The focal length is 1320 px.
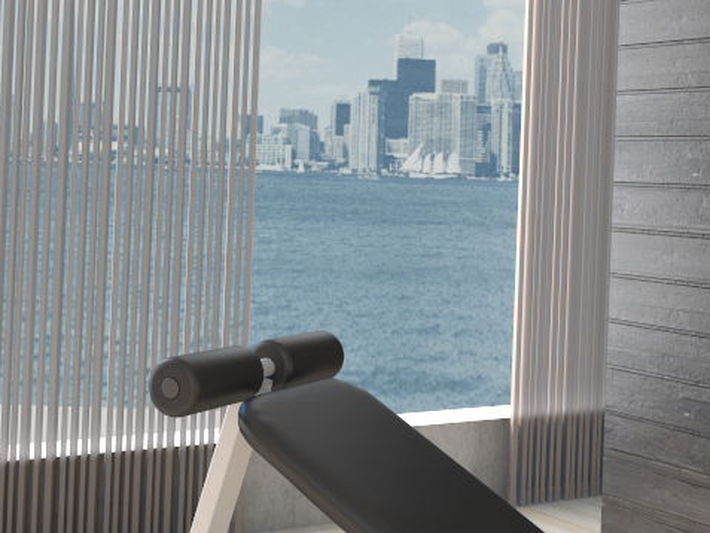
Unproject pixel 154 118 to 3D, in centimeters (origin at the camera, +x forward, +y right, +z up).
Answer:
(340, -52, 38)

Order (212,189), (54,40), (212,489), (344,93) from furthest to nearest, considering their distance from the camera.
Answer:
1. (344,93)
2. (212,189)
3. (54,40)
4. (212,489)

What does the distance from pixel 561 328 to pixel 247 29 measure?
143 centimetres

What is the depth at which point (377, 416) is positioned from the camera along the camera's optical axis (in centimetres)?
202

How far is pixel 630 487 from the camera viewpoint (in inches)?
142

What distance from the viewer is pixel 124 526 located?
345 centimetres

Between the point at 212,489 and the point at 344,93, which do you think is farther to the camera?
the point at 344,93

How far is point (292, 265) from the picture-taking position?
3287 cm

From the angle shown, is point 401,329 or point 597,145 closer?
point 597,145

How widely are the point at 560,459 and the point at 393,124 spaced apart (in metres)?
28.8

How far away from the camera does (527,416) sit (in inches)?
163

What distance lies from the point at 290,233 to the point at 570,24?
2878cm

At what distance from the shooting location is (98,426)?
134 inches

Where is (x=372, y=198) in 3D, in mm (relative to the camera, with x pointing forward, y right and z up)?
(32828, 446, 1693)

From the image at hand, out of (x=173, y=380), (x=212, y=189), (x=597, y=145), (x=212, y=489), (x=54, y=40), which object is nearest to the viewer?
(x=173, y=380)

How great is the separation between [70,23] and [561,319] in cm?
182

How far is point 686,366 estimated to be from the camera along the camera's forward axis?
3.42m

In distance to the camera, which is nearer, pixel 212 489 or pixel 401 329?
pixel 212 489

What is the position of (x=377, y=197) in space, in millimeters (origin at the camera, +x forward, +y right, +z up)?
(32825, 558, 1730)

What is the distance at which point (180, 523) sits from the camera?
353 centimetres

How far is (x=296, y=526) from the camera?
3.82 m

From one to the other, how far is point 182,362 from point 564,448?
265 centimetres

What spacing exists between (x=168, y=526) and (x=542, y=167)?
156 cm
